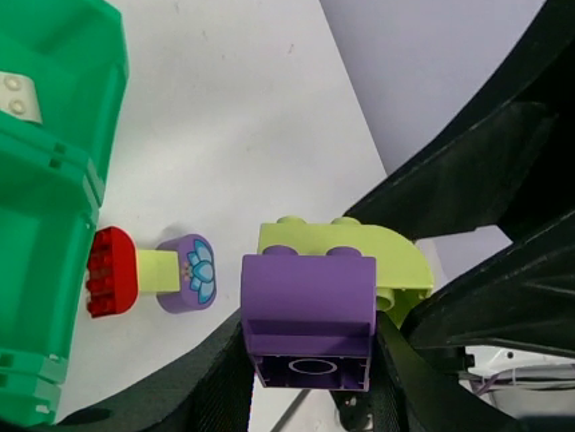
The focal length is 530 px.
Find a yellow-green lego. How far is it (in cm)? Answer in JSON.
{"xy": [157, 264], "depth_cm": 39.8}
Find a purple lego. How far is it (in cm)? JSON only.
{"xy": [309, 306], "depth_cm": 12.0}
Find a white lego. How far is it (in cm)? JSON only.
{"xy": [8, 92], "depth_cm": 33.4}
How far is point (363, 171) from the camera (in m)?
0.76
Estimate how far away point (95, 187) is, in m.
0.34
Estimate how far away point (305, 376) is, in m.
0.15
